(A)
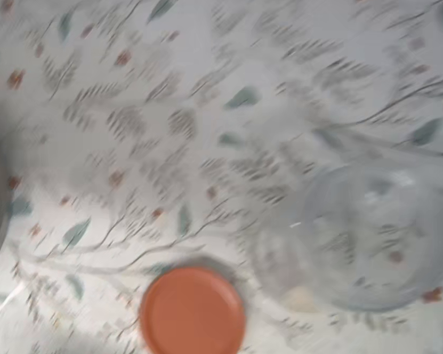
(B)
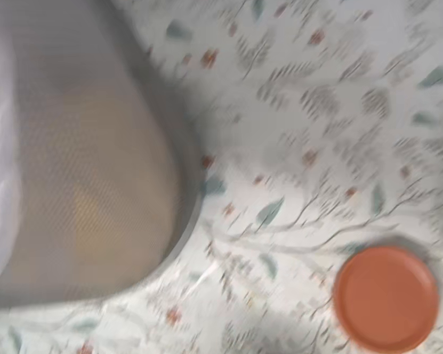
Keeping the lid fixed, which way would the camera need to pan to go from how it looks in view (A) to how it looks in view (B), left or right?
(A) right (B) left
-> B
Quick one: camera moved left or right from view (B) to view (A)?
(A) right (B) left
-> A
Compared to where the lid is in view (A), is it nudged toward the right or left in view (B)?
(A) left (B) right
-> B
